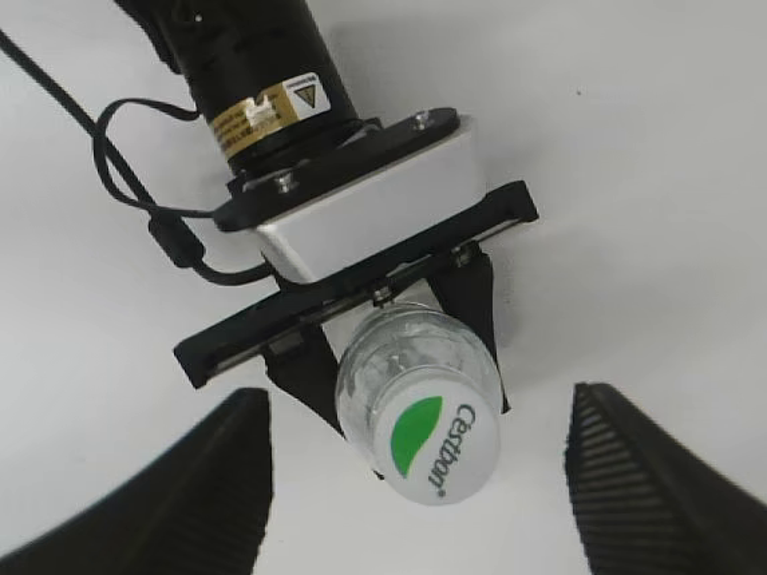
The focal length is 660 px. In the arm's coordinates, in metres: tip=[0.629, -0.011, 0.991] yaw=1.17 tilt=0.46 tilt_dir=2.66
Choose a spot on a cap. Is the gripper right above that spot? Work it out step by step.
Cap: at (439, 449)
Where the gripper would land: (417, 409)
Offset right in the image ≈ 0.005 m
Offset up in the image ≈ -0.010 m
Image right, in the arm's axes = (cos(yaw), sin(yaw)) = (cos(1.17), sin(1.17)) = (0.390, 0.921)
Image up, in the arm's axes = (-sin(yaw), cos(yaw)) = (-0.921, 0.390)
Move = offset right · image right + offset up · image up = 0.005 · (0.390, 0.921) + (-0.010) · (-0.921, 0.390) = (0.011, 0.001) m
New position = tip + move = (0.629, -0.011) + (0.011, 0.001) = (0.640, -0.010) m
Length of the move = √(0.011² + 0.001²) = 0.011 m
Lined up (within 0.02 m)? 0.011 < 0.02, so yes
